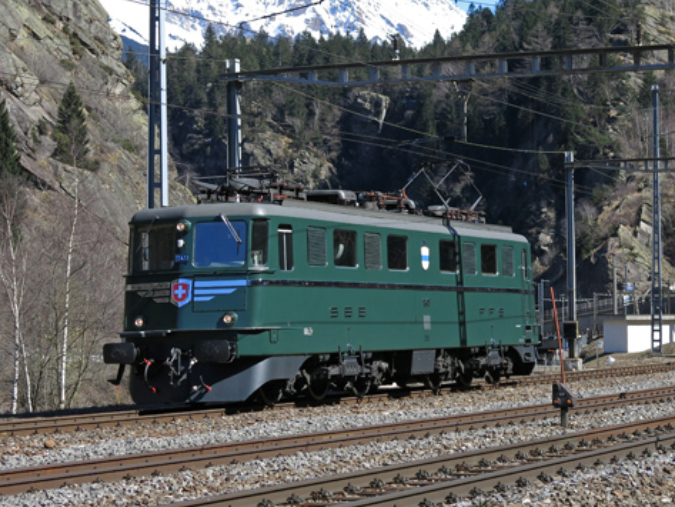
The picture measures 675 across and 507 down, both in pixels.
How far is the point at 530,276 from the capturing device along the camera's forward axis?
26214 mm

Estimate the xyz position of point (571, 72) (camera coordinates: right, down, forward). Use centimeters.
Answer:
(481, -373, 2152)

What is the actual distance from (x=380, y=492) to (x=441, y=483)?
67 centimetres

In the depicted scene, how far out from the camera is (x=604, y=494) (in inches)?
435

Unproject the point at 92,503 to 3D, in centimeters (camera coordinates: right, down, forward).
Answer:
(-235, 239, 1020)

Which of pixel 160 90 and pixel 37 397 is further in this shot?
pixel 37 397

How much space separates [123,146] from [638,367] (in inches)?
2067

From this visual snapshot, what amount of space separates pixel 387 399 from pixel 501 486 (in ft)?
33.5

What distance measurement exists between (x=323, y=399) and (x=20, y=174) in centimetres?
4620

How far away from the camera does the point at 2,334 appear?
1380 inches

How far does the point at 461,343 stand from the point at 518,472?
11.6 m

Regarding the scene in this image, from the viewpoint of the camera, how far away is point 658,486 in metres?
11.6

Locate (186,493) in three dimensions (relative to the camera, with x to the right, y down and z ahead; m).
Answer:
(-1.53, 2.43, 10.76)

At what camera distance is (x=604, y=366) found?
134 feet

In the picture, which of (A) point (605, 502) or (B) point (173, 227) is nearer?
(A) point (605, 502)

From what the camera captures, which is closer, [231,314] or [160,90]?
[231,314]

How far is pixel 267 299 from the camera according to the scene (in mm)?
17730

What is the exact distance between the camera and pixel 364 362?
20.4 metres

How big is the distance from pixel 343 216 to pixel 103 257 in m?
28.6

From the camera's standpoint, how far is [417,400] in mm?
21099

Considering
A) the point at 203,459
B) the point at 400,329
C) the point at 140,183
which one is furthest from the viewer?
the point at 140,183

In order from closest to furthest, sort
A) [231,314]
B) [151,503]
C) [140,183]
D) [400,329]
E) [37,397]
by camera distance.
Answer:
[151,503]
[231,314]
[400,329]
[37,397]
[140,183]

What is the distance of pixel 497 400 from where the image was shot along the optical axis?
21429 mm
